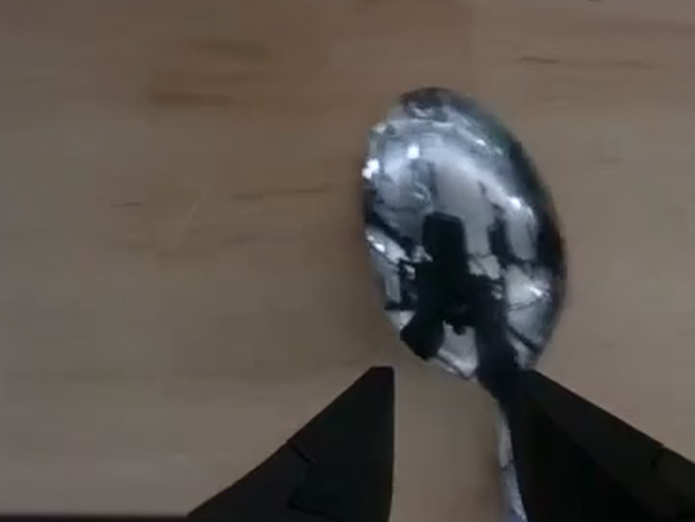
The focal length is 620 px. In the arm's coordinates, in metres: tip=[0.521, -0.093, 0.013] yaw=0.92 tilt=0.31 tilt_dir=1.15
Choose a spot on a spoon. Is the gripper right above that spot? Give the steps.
Spoon: at (465, 246)
Going straight down, the gripper lands at: (430, 365)
Error right in the picture ≈ 0.002 m
Error up in the picture ≈ 0.027 m
Picture right, in the arm's axes = (cos(yaw), sin(yaw)) = (cos(0.92), sin(0.92)) = (0.606, 0.796)
Picture up, in the arm's axes = (-sin(yaw), cos(yaw)) = (-0.796, 0.606)
Move = error right * picture right + error up * picture up = 0.002 * (0.606, 0.796) + 0.027 * (-0.796, 0.606) = (-0.020, 0.018) m
Goal = tip + move = (0.521, -0.093) + (-0.020, 0.018) = (0.501, -0.075) m
Distance to move = sqrt((-0.020)^2 + 0.018^2) = 0.027 m
Lined up (within 0.02 m)? 0.027 >= 0.02, so no
